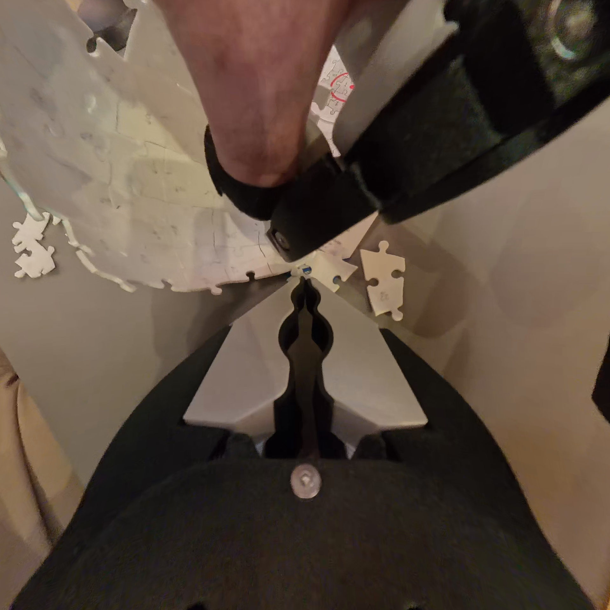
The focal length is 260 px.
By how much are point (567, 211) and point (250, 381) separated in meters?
0.182

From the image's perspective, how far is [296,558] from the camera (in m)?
0.041

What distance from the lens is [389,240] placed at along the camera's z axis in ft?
0.501

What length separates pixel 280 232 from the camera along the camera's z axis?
0.072 m

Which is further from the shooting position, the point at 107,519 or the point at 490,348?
the point at 490,348

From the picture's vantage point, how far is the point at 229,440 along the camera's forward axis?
0.059 meters

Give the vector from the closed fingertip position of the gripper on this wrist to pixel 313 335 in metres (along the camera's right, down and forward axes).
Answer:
(0.003, 0.028, -0.040)

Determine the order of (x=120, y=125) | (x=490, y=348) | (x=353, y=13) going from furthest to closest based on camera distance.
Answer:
(x=490, y=348)
(x=120, y=125)
(x=353, y=13)

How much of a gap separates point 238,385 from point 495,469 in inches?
2.53

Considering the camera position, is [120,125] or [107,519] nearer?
[107,519]

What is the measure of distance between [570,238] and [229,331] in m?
0.176

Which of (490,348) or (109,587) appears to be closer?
(109,587)

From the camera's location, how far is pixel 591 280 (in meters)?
0.127

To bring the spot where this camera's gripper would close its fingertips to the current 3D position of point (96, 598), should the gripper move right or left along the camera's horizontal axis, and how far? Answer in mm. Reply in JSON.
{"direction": "left", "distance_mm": 30}

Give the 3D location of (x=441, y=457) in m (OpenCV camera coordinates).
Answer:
(0.031, 0.034, 0.057)

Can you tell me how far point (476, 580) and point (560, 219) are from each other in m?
0.171

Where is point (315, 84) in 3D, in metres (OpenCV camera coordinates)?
(0.002, -0.045, 0.052)

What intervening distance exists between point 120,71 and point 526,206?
200 millimetres

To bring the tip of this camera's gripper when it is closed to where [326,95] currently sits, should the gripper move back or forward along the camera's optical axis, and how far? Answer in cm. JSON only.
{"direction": "forward", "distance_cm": 3.4}

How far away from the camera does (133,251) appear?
0.110 meters

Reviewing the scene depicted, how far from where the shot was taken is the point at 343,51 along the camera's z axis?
0.205 ft

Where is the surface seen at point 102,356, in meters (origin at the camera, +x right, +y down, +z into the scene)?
(-0.138, 0.035, 0.174)

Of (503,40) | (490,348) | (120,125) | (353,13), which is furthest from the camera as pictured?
(490,348)

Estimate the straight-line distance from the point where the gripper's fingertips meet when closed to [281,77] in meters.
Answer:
0.110

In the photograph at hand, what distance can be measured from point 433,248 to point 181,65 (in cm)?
14.9

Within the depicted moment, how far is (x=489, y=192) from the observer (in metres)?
0.147

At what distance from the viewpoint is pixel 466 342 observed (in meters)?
0.132
